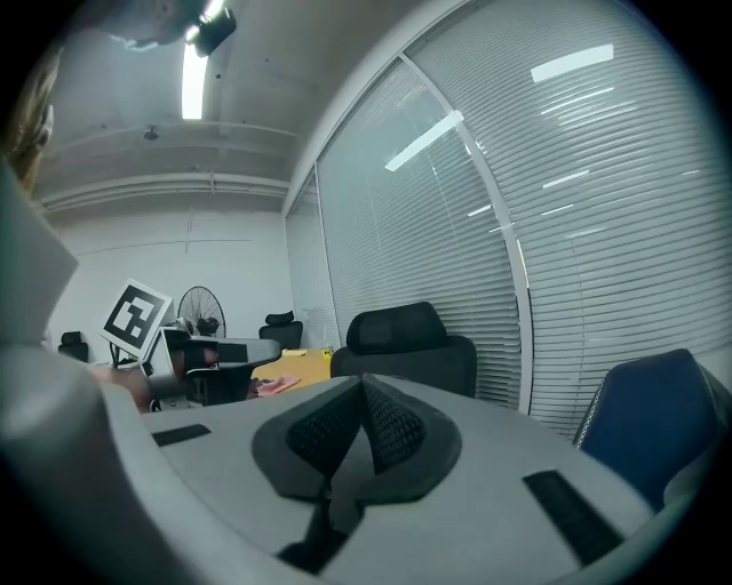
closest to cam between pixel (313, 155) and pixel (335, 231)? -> Going with pixel (335, 231).
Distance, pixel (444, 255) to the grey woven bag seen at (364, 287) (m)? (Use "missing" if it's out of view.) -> missing
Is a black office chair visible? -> yes
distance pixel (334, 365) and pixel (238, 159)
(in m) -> About 2.96 m apart.
